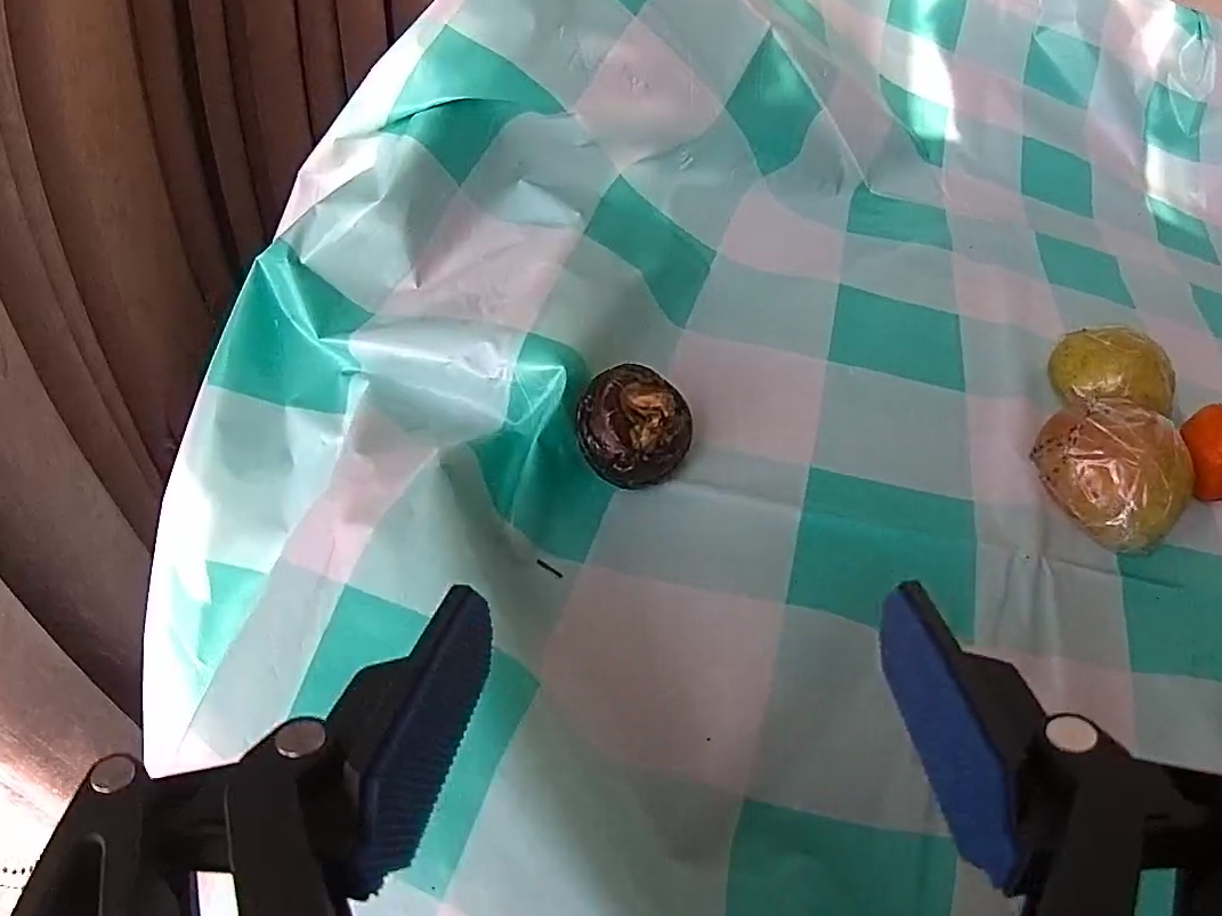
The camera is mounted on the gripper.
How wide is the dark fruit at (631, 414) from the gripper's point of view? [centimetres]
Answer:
About 3.5 cm, judging by the image.
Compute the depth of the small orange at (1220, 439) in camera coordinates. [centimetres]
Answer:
Approximately 21.0 cm.
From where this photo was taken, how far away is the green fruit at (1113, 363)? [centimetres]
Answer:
24.7 cm, roughly.
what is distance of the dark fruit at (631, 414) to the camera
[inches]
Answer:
Estimated at 8.1 in.
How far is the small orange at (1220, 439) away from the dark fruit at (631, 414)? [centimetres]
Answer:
My estimate is 21.7 cm.
